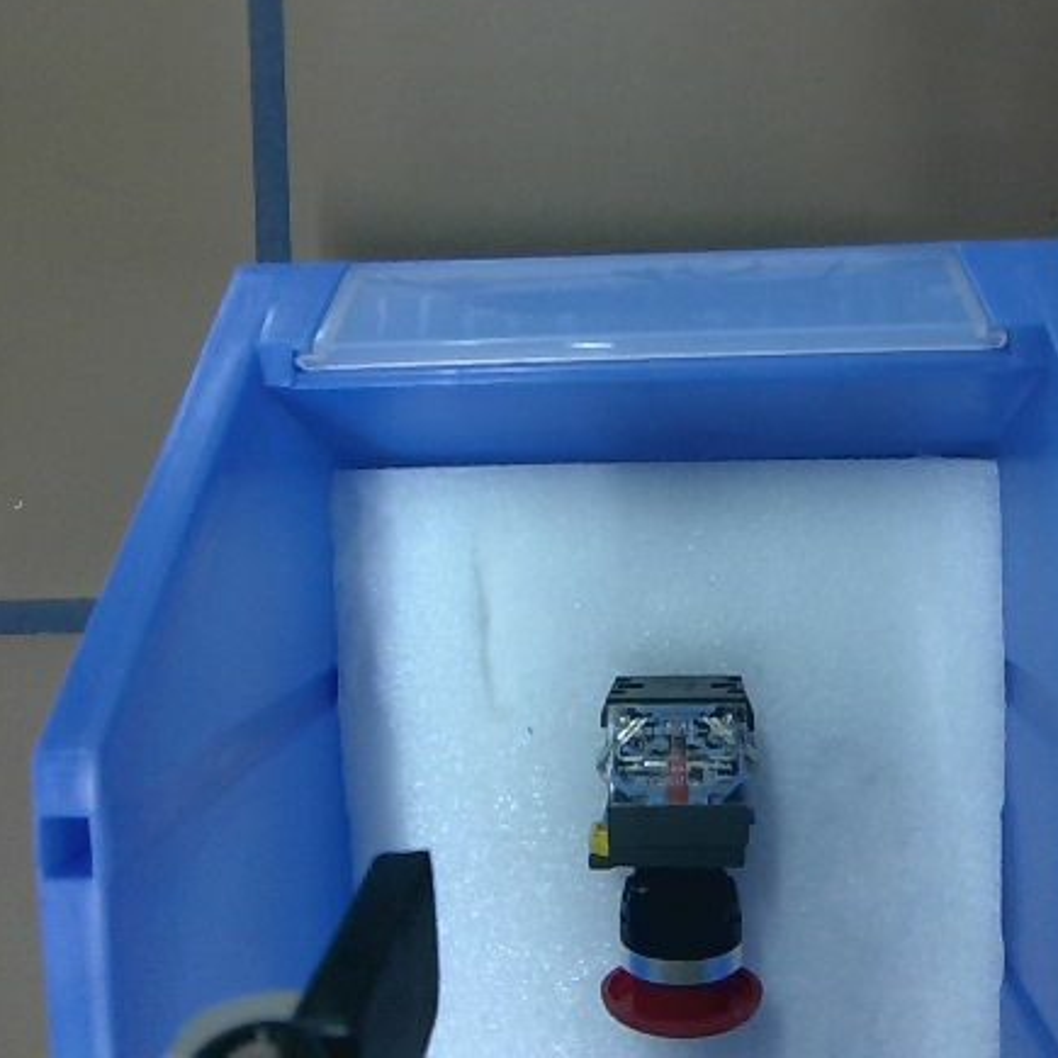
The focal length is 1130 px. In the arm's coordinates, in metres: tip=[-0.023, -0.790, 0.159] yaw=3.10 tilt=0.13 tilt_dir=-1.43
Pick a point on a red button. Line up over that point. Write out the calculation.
Red button: pixel (679, 867)
Going straight down, the gripper lands at: (724, 732)
Gap right in the image ≈ -0.011 m
Gap up in the image ≈ -0.032 m
Image right, in the arm's axes = (cos(yaw), sin(yaw)) = (cos(3.10), sin(3.10)) = (-0.999, 0.042)
Image up, in the arm's axes = (-sin(yaw), cos(yaw)) = (-0.042, -0.999)
Move = gap right × image right + gap up × image up = -0.011 × (-0.999, 0.042) + (-0.032) × (-0.042, -0.999) = (0.012, 0.032) m
Target = tip + move = (-0.023, -0.790) + (0.012, 0.032) = (-0.011, -0.758) m
Distance to move = √(0.012² + 0.032²) = 0.034 m
Lined up before moving (within 0.02 m)? 0.034 ≥ 0.02, so no
